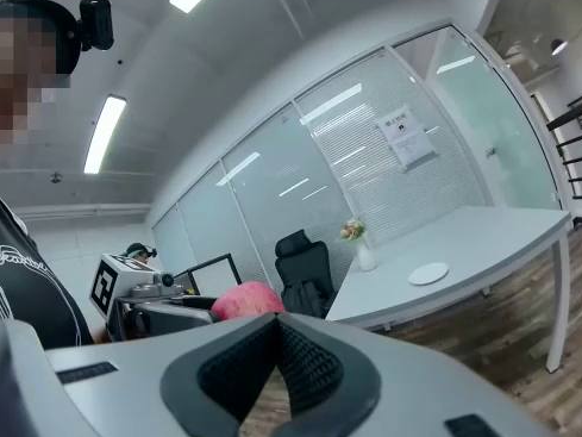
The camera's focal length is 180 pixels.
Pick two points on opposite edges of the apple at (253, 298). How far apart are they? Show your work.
True size: about 6.2 cm
Endpoints: (212, 305), (276, 295)
Size in pixels = sqrt((276 - 212)^2 + (305 - 295)^2) = 65 px
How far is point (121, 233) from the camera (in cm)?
284.1
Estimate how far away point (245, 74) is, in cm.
186.6
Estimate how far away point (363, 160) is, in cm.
142.3
